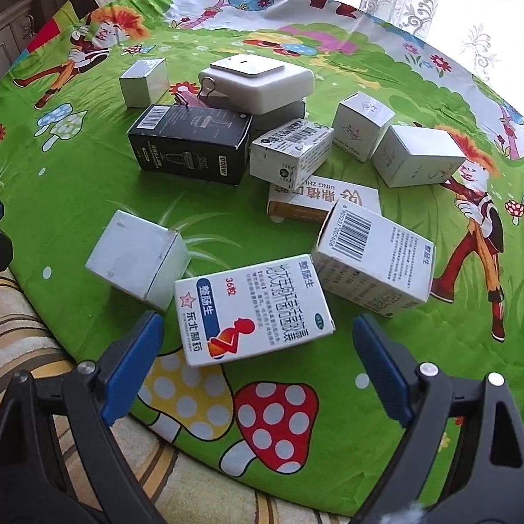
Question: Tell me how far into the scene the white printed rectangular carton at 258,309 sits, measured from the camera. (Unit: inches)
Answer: 4.4 in.

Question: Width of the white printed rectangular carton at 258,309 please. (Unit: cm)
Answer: 3.9 cm.

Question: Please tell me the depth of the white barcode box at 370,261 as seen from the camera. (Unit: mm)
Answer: 125 mm.

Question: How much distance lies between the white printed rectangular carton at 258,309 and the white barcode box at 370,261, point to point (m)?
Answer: 0.061 m.

